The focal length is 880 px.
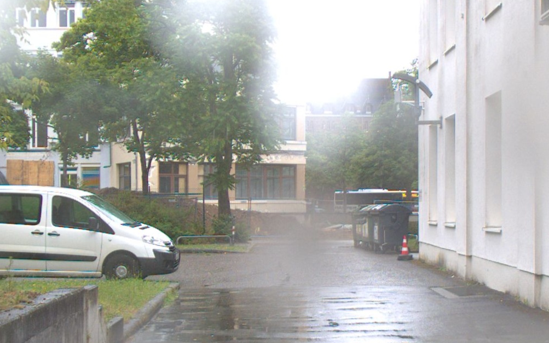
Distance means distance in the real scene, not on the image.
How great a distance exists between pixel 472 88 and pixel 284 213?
49170 millimetres

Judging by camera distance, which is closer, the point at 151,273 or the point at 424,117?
the point at 151,273

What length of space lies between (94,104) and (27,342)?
28.3 metres

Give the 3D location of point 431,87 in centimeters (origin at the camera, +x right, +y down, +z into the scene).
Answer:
(384, -196, 2170)

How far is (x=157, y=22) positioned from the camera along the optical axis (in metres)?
36.6

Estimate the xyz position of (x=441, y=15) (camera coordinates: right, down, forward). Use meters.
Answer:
(3.85, -3.43, 20.52)

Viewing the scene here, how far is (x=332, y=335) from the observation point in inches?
428

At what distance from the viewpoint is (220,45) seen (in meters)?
31.8

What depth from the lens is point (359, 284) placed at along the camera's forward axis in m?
17.0

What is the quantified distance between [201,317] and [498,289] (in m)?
5.50

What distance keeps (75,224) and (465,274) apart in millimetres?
7658

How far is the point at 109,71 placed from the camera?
42039 mm

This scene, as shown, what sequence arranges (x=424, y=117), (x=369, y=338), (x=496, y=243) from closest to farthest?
(x=369, y=338) < (x=496, y=243) < (x=424, y=117)

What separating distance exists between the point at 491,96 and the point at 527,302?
4.09 metres

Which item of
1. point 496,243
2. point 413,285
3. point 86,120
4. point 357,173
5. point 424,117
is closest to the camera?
point 496,243

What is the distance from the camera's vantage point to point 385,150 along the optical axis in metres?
75.2

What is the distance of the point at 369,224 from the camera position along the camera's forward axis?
2842 centimetres

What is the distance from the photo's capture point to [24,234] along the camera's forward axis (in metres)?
17.1

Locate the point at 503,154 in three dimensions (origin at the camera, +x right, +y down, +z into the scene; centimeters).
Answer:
(412, -29, 1592)

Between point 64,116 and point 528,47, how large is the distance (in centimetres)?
2594

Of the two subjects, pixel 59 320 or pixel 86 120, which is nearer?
pixel 59 320

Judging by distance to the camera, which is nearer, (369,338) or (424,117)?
(369,338)

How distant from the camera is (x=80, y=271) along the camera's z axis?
17.1 metres
